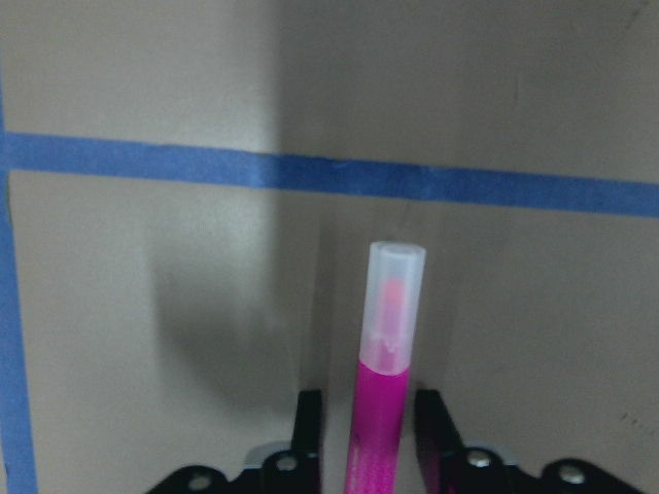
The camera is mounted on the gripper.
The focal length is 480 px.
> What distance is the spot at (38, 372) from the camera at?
0.153 m
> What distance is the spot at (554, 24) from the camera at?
0.130 m
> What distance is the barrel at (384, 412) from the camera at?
0.145 m
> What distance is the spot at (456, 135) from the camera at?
0.137 m
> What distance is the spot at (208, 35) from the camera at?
0.129 m
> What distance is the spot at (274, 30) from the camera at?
0.129 m
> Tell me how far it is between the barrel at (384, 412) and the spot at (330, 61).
0.104 m
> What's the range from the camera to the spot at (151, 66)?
0.130 m
